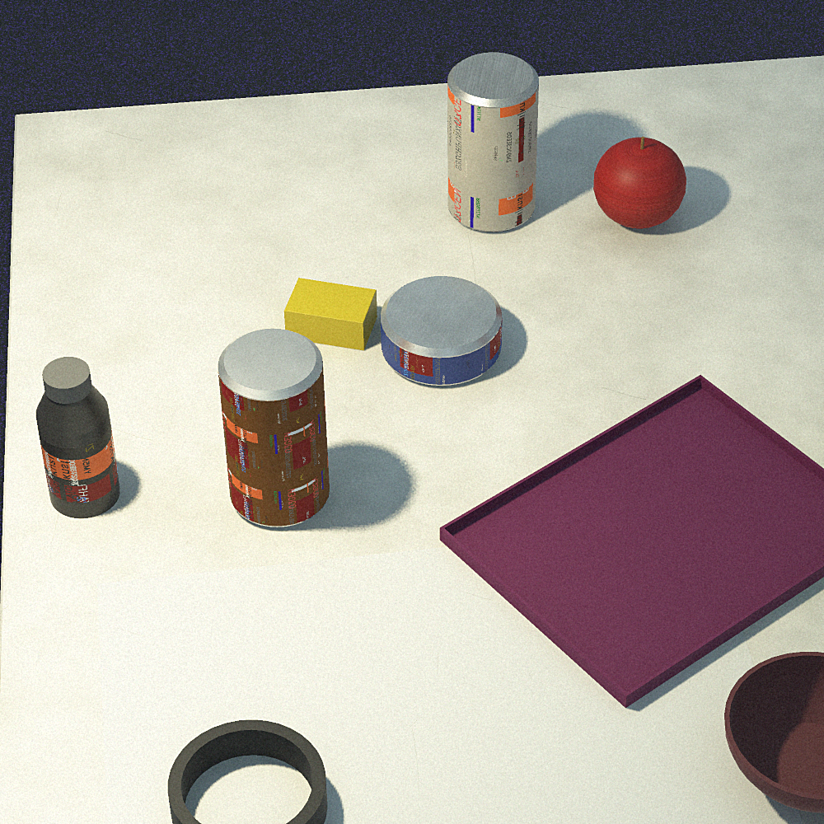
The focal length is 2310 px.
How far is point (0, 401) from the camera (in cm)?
294.0
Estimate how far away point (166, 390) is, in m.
1.61
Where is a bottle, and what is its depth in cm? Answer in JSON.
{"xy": [77, 441], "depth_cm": 147.0}
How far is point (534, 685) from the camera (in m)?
1.41
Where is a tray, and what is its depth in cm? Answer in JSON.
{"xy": [653, 538], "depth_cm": 149.4}
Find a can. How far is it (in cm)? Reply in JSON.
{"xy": [492, 142], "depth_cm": 166.4}
